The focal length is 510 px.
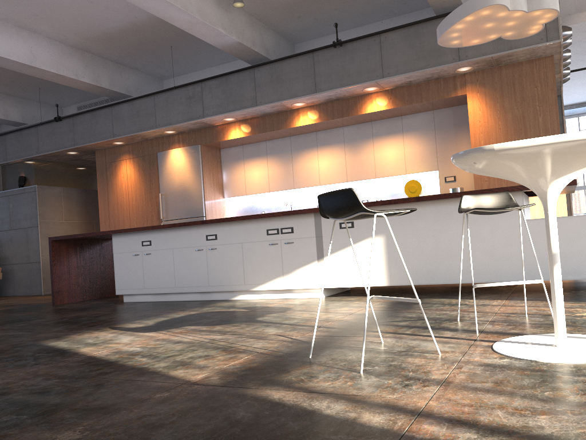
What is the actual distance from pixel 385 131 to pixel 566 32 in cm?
271

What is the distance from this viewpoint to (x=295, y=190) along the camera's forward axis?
882cm

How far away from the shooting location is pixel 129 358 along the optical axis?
9.56 feet

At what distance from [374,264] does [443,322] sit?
1.83m

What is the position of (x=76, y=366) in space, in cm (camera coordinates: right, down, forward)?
(-132, 75, 280)

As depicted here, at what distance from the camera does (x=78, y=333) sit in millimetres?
4136

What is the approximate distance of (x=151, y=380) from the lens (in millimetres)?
2363

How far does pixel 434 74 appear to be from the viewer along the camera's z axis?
6729 mm

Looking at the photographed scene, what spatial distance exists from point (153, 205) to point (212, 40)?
3.49m

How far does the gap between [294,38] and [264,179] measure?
238cm

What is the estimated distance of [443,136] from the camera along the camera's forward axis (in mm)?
7467

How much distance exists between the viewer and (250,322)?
4.03 m

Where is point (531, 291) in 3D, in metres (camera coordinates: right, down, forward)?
(1.98, 0.55, 4.62)

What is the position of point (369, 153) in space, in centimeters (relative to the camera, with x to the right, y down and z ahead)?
(87, -121, 797)

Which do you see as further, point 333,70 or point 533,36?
point 333,70

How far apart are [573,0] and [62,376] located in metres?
7.32

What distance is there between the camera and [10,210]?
10.3 m

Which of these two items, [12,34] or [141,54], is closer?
[12,34]

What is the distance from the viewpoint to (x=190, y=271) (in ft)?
20.3

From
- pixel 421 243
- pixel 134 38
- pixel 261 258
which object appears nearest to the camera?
pixel 421 243

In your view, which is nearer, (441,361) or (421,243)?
(441,361)

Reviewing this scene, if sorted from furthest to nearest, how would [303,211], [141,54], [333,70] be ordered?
[141,54] > [333,70] > [303,211]

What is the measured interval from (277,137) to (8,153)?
5.81 meters
